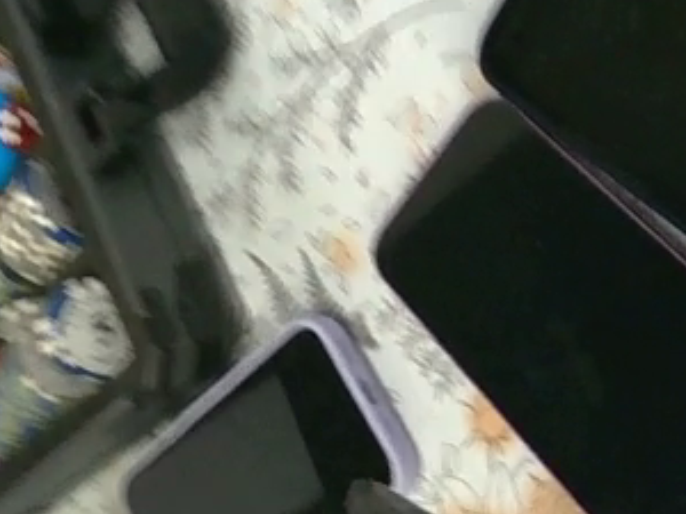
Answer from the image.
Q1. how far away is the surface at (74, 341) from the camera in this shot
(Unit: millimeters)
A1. 378mm.

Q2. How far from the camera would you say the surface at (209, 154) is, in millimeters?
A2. The camera is 411mm from the surface at (209, 154).

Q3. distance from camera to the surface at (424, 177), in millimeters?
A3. I'd estimate 340mm.

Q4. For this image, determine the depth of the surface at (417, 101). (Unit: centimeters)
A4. Around 34.9cm.

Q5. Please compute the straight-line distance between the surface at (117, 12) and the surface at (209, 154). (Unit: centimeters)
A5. Approximately 7.2cm.

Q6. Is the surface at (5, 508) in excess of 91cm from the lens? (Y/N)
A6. N

